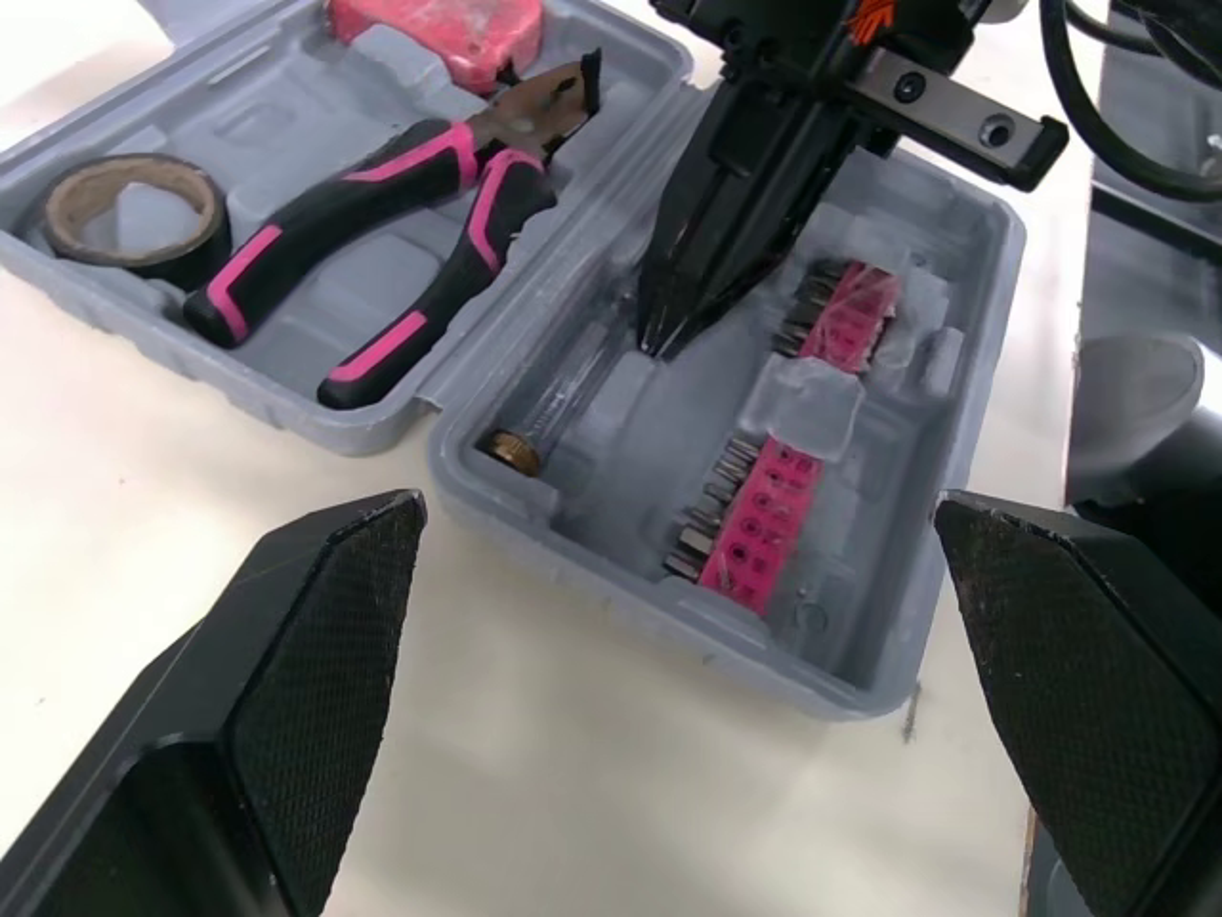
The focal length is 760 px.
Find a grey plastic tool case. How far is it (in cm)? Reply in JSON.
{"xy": [256, 100], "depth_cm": 22.8}
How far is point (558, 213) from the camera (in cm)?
21.9
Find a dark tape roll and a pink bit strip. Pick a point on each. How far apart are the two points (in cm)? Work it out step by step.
Dark tape roll: at (86, 190), depth: about 19.2 cm
Pink bit strip: at (401, 333), depth: about 18.2 cm
Gap in the image plane: about 9.3 cm
Depth gap = 19.2 - 18.2 = 1.0 cm
Distance = sqrt(gap in the image plane^2 + depth gap^2) = sqrt(9.3^2 + 1.0^2) = 9.4 cm
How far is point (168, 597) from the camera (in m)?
0.155
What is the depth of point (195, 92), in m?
0.219
